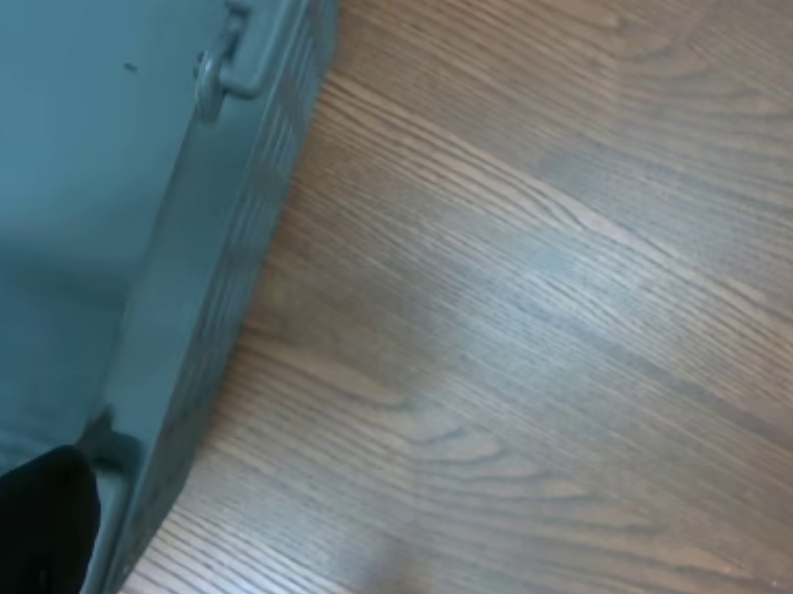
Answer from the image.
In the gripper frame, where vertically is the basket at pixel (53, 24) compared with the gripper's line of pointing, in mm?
up by 12 millimeters

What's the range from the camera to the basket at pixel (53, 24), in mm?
412 millimeters

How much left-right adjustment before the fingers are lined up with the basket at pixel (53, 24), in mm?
left by 240 millimeters

